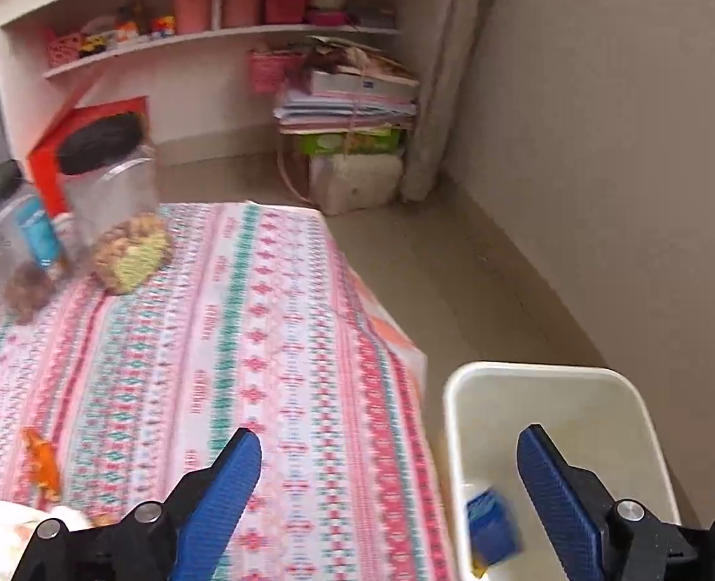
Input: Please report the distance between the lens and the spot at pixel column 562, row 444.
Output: I'd estimate 15.1 inches.
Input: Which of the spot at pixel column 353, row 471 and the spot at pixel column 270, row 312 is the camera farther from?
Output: The spot at pixel column 270, row 312 is further away.
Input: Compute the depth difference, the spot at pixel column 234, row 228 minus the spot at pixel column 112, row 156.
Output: About 6.2 inches further away.
